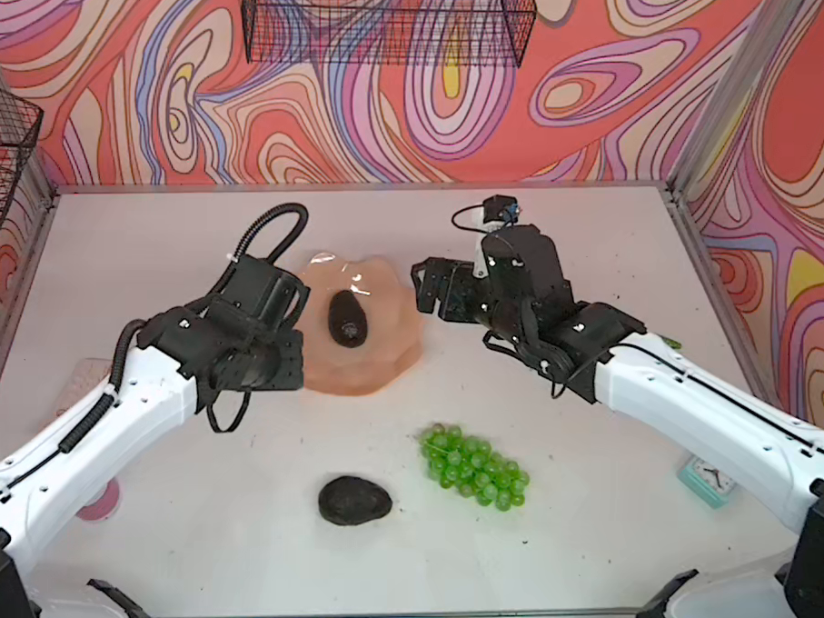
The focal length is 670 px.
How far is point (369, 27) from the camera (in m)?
1.04
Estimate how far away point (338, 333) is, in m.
0.98
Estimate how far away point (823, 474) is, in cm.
44.7
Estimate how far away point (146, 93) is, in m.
1.12
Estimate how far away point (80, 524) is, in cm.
83.9
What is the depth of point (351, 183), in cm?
127.8
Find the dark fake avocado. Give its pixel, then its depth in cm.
(346, 500), 82.1 cm
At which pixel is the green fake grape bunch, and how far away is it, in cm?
(469, 466), 85.2 cm
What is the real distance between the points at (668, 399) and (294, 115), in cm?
80.2
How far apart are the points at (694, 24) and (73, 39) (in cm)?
97.0
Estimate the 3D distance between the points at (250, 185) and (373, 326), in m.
0.41
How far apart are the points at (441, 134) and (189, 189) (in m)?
0.48
